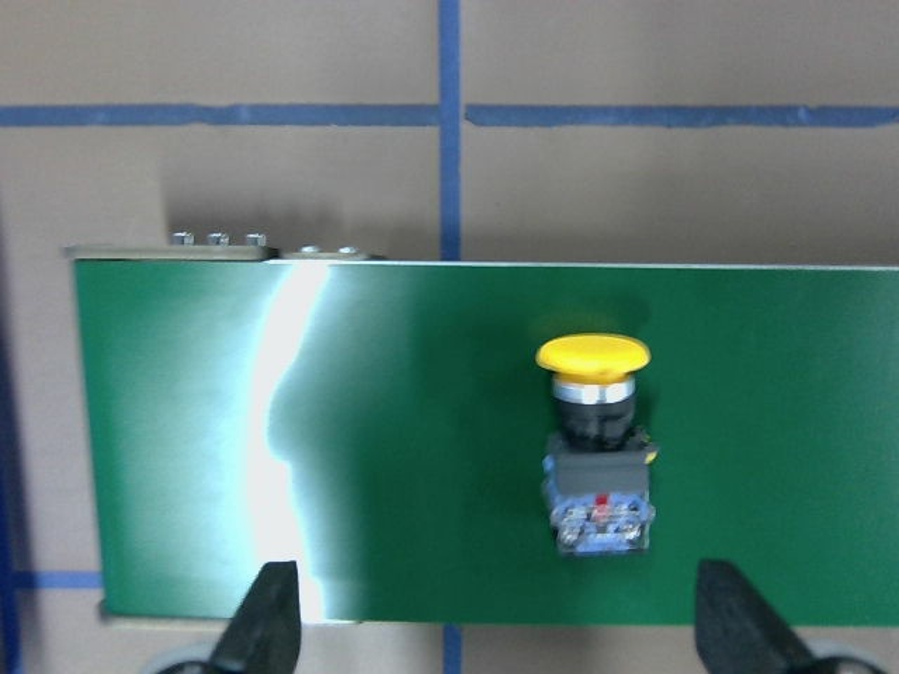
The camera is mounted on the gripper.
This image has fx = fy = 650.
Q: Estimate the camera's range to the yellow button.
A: 0.242 m
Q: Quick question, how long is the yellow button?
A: 0.042 m
